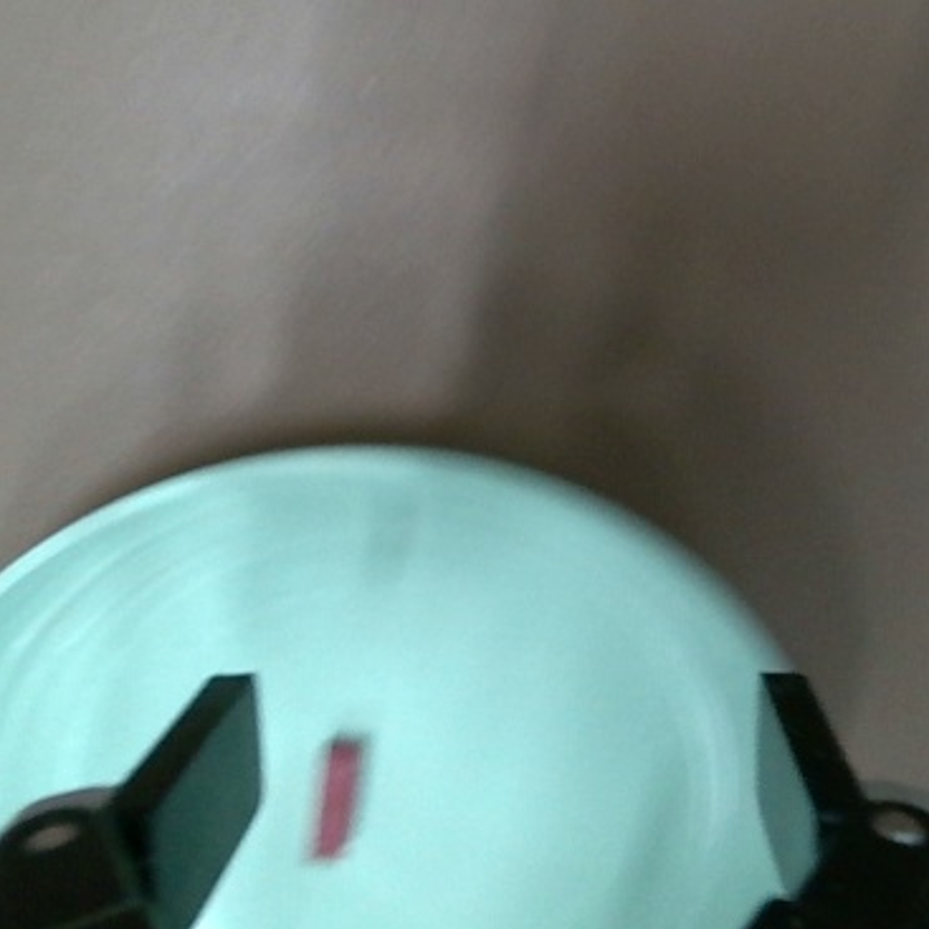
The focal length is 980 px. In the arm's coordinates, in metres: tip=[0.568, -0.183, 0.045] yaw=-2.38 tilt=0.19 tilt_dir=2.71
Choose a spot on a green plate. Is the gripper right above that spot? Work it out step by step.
Green plate: pixel (540, 667)
Spot straight below the gripper: (508, 581)
Offset right in the picture ≈ 0.006 m
Offset up in the picture ≈ -0.021 m
Picture right, in the arm's axes = (cos(yaw), sin(yaw)) = (cos(-2.38), sin(-2.38)) = (-0.724, -0.690)
Picture up, in the arm's axes = (-sin(yaw), cos(yaw)) = (0.690, -0.724)
Move = offset right · picture right + offset up · picture up = 0.006 · (-0.724, -0.690) + (-0.021) · (0.690, -0.724) = (-0.019, 0.011) m
Goal = tip + move = (0.568, -0.183) + (-0.019, 0.011) = (0.549, -0.172) m
Length of the move = √((-0.019)² + 0.011²) = 0.022 m
Lined up (within 0.02 m)? 0.022 ≥ 0.02, so no
